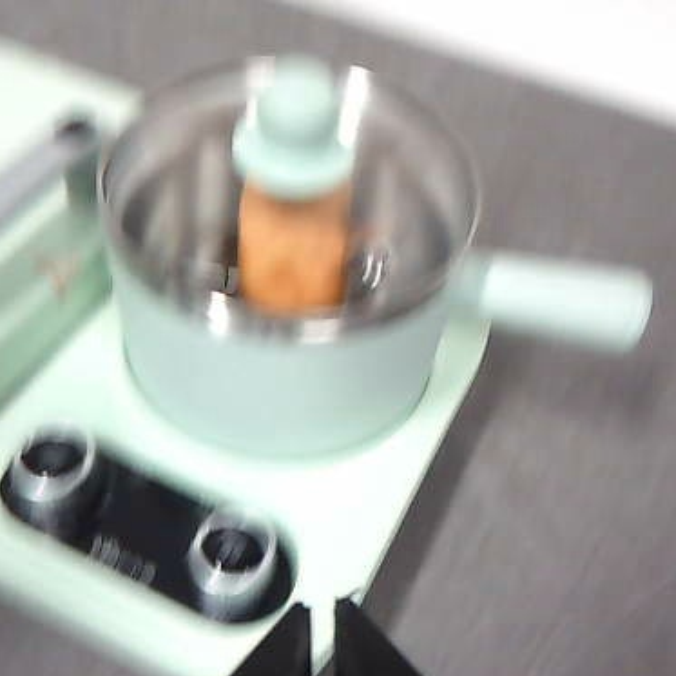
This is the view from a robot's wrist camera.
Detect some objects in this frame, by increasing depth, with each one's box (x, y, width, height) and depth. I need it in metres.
1. mint green pot: [98, 58, 553, 399], 0.325 m
2. orange bottle: [234, 58, 119, 257], 0.329 m

